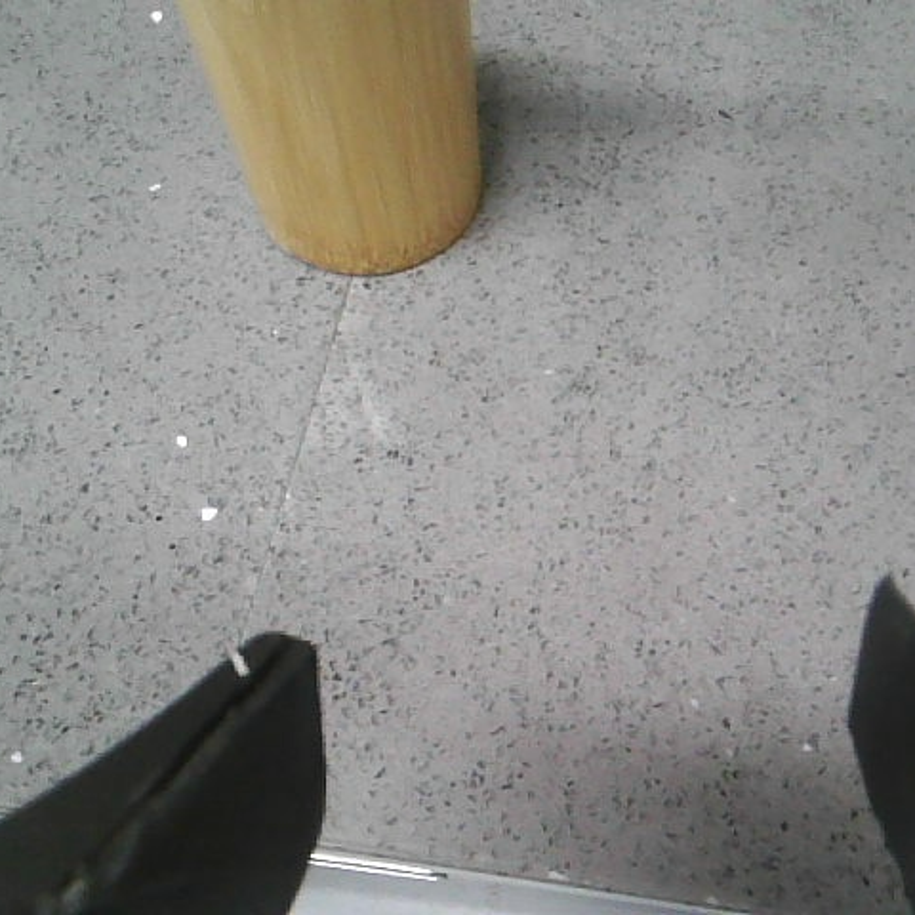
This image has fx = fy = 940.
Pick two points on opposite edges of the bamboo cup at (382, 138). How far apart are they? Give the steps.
Physical span ≈ 7.7 cm
Edges: (233, 138), (479, 138)
Span in pixels = 479 - 233 = 246 px
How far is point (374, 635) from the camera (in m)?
0.266
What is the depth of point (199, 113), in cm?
36.0
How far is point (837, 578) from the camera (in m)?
0.275
